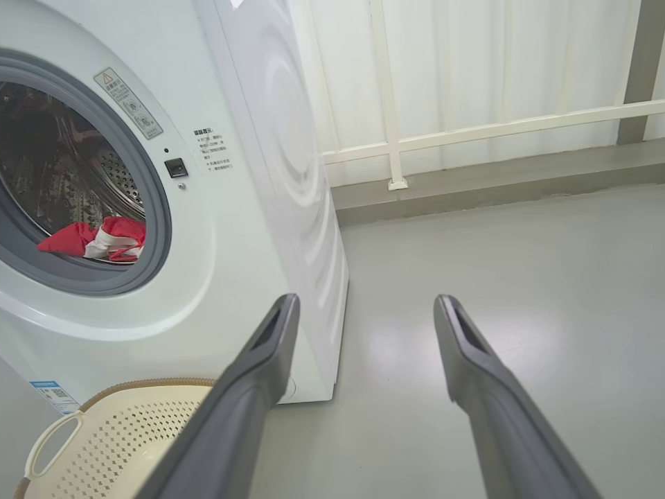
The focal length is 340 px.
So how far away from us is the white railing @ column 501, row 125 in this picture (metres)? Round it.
1.11 meters
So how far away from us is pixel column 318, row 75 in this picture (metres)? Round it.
1.13 meters
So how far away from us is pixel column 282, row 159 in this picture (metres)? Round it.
0.51 meters
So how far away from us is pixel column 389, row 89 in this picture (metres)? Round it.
1.06 meters
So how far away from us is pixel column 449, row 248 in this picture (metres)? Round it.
0.96 meters
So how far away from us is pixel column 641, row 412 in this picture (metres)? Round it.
0.48 meters
